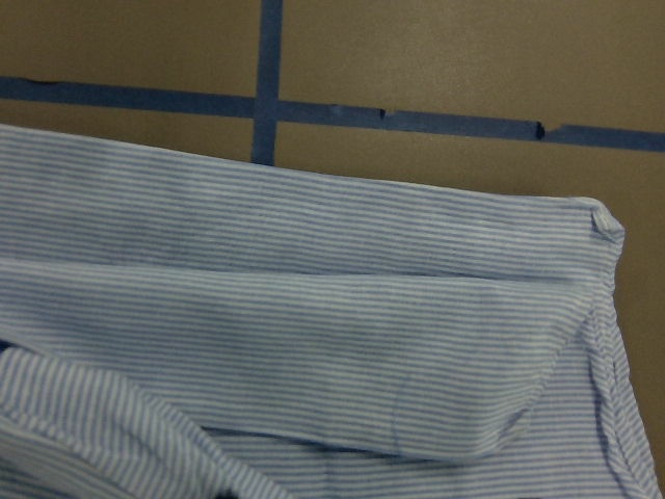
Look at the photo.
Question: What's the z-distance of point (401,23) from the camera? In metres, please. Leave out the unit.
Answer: 0.221

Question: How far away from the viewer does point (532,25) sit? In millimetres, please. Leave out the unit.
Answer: 229

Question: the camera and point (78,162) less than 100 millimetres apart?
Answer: Nope.

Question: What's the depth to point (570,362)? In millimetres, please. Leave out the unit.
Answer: 192

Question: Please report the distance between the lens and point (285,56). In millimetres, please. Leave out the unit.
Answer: 211

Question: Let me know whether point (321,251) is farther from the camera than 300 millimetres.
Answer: Nope.

